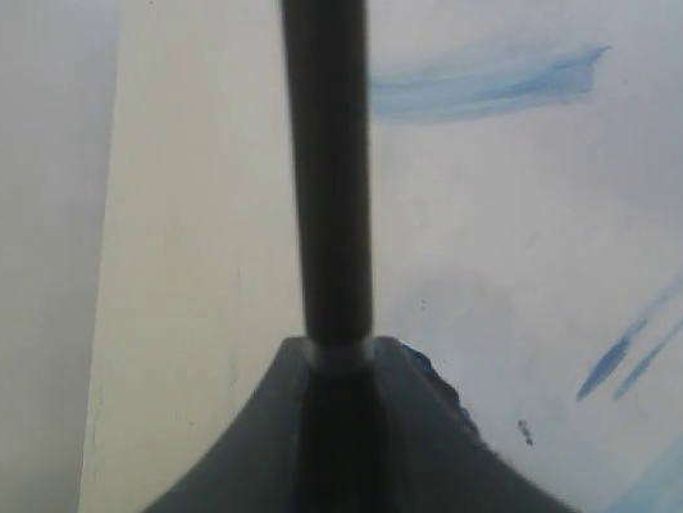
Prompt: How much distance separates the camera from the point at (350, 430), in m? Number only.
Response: 0.096

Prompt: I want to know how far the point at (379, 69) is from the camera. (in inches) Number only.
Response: 9.6

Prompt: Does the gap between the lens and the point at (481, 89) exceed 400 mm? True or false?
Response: False.

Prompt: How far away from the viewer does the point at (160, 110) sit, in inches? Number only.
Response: 17.0

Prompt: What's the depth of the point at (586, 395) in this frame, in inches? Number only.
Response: 6.9

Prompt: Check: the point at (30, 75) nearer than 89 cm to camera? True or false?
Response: True.

